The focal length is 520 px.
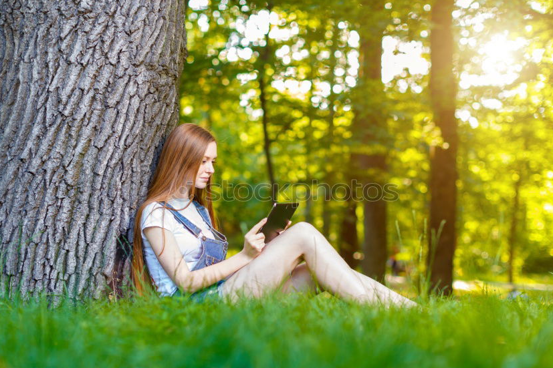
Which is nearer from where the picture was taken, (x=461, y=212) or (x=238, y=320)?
(x=238, y=320)

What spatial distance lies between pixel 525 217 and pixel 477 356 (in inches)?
748

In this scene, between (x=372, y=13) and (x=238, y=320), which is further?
(x=372, y=13)

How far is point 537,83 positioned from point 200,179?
16.6 feet

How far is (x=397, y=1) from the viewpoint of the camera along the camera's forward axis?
5.90 m

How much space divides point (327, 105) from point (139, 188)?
16.1 feet

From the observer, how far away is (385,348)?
148 cm

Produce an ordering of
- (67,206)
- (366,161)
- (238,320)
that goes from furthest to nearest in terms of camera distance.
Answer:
1. (366,161)
2. (67,206)
3. (238,320)

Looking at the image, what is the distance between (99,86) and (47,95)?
302 mm

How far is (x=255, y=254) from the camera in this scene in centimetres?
349

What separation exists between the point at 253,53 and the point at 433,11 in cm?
255

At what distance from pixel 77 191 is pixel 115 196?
0.23m

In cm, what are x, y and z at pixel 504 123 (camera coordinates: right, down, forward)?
(395, -104, 895)

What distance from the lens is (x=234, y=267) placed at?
3413 millimetres

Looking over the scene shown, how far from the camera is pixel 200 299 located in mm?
2830

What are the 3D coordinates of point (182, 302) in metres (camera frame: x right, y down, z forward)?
(-0.42, 0.53, 2.31)

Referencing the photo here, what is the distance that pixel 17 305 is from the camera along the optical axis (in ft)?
8.11

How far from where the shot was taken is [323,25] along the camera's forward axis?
785cm

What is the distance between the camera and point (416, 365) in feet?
4.53

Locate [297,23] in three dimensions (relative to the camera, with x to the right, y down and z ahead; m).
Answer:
(0.33, -2.49, 8.05)

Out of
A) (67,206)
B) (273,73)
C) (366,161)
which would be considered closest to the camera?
(67,206)

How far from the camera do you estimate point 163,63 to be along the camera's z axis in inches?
138

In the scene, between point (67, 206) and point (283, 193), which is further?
point (283, 193)
